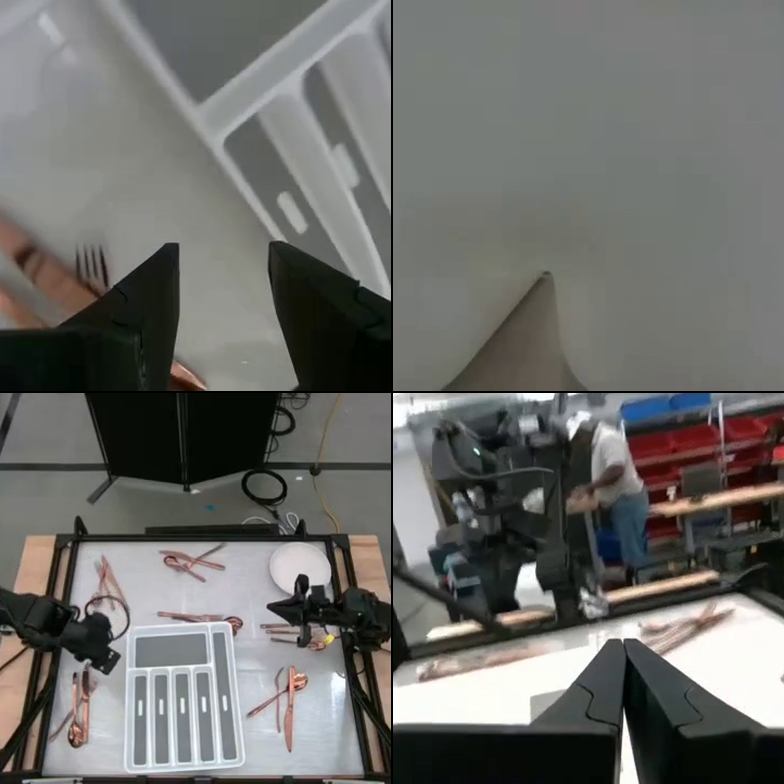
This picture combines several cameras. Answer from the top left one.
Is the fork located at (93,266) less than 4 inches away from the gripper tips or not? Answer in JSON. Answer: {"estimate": false}
